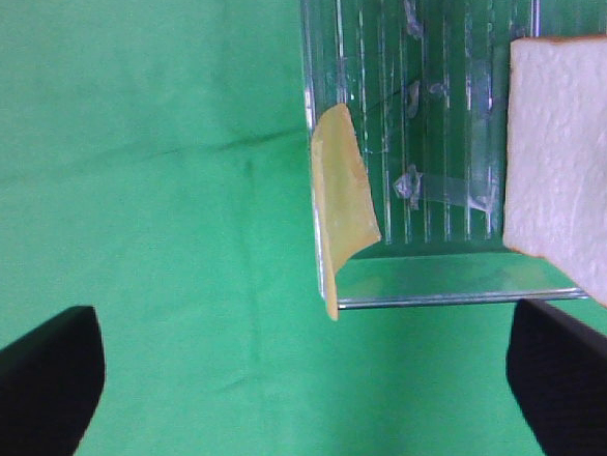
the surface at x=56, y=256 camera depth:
31.0 cm.
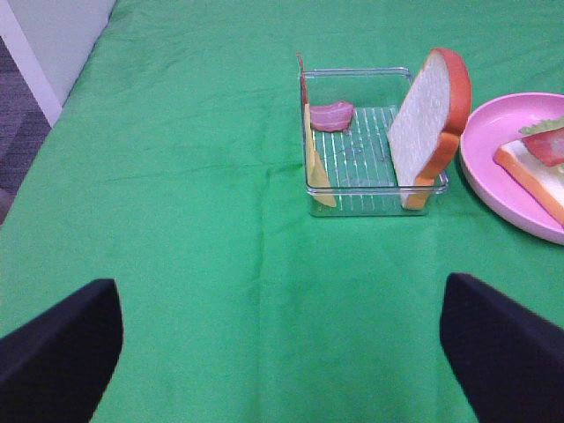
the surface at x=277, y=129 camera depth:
53.0 cm.
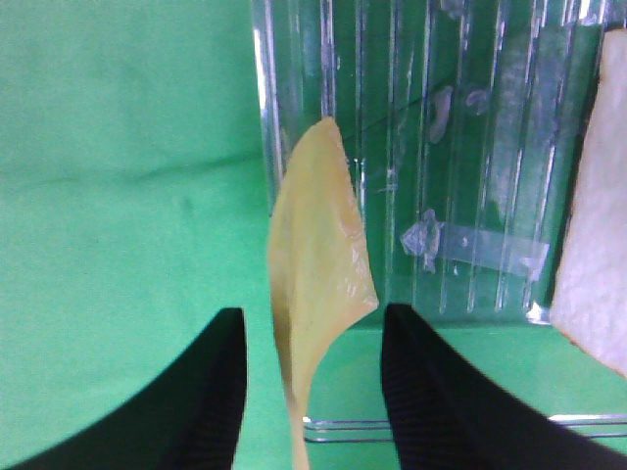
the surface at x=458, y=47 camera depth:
15.9 cm.
